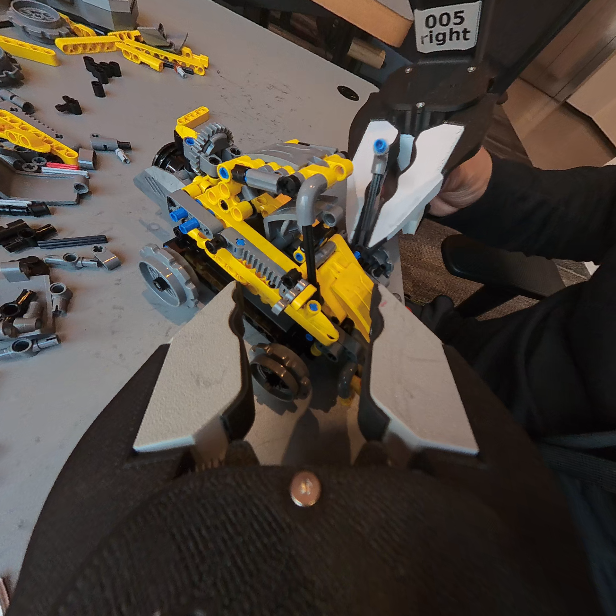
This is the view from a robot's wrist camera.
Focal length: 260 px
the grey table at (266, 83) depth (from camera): 31.5 cm.
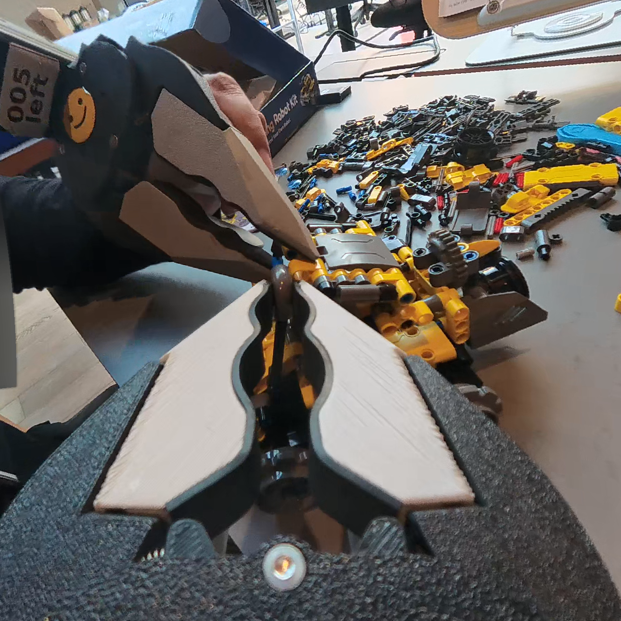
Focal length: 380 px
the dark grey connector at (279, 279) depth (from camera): 13.6 cm.
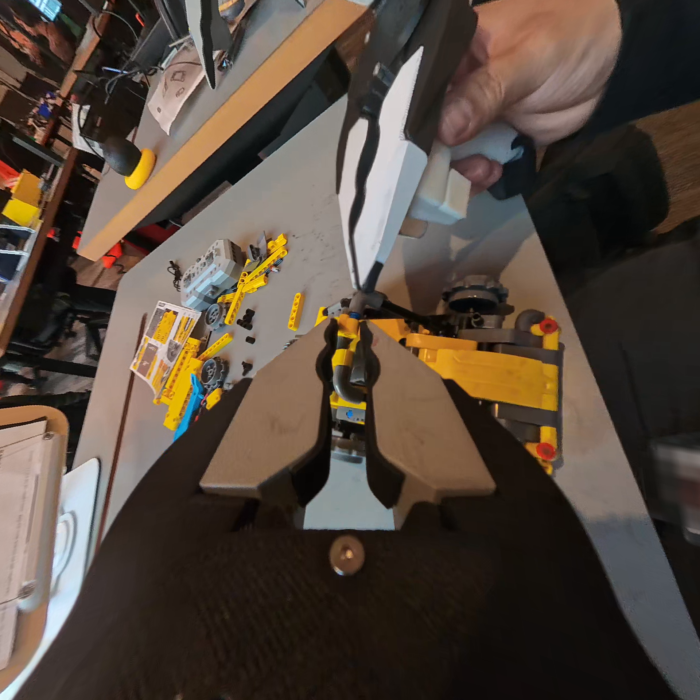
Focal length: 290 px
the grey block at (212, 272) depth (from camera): 36.9 cm.
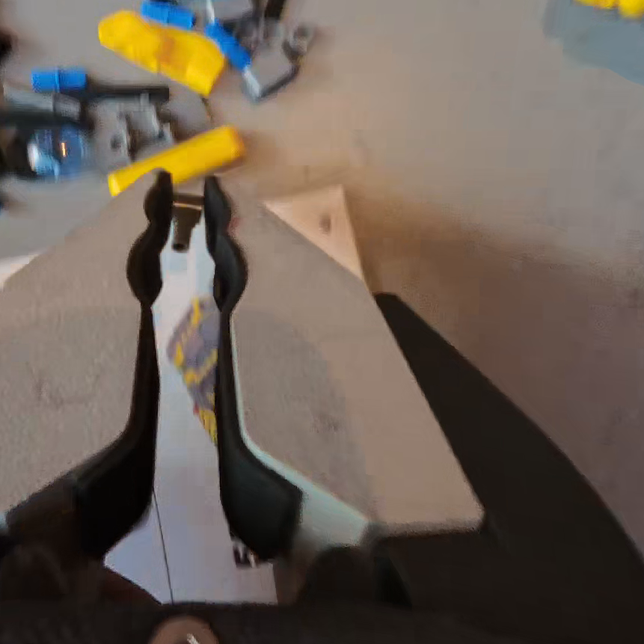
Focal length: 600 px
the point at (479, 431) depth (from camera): 8.2 cm.
